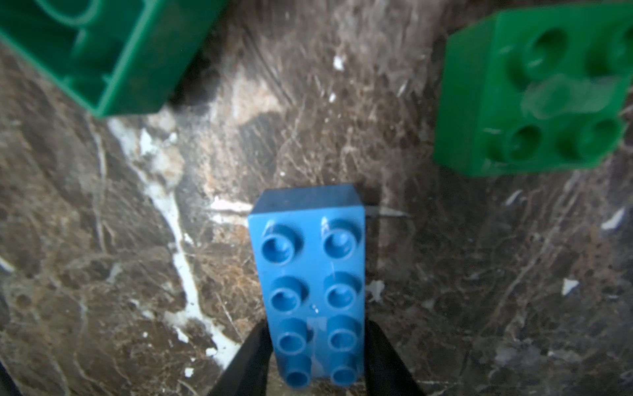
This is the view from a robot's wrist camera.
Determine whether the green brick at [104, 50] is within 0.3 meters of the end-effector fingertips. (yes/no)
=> yes
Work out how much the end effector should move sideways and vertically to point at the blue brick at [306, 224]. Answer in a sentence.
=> Jog 0.00 meters left and 0.06 meters up.
